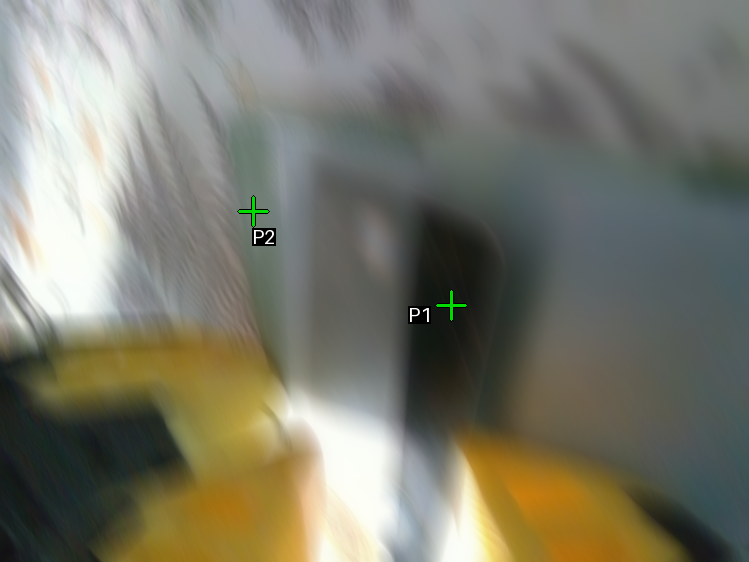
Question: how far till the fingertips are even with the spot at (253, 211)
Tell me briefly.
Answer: Approx. 5.6 cm.

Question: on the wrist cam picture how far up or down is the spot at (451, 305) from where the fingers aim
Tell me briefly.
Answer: Around 3.1 cm up, I think.

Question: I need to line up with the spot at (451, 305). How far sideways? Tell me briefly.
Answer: 1.3 cm right, approximately.

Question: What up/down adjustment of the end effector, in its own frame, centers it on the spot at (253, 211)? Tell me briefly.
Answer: I'd say 3.5 cm up.

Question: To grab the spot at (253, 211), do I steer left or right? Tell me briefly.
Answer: Left, no doubt.

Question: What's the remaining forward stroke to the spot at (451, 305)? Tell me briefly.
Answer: Approximately 0.8 cm.

